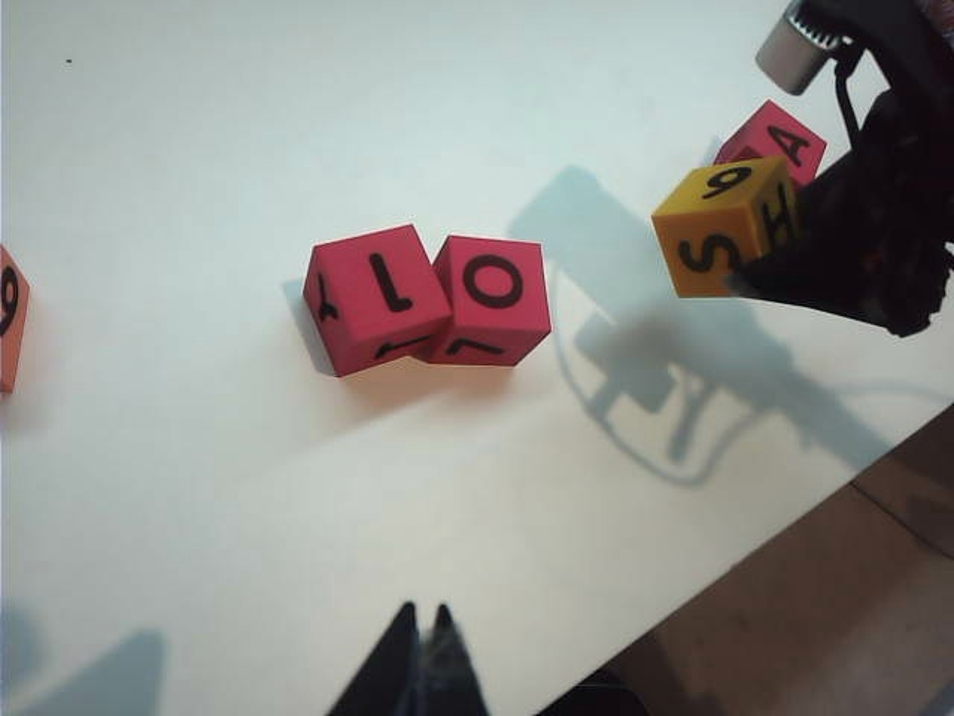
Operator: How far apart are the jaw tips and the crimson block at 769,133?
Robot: approximately 43.7 cm
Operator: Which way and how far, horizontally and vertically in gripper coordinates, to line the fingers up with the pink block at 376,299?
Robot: left 4.3 cm, down 4.3 cm
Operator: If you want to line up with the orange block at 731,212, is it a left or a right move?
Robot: right
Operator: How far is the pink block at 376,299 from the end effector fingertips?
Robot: approximately 22.1 cm
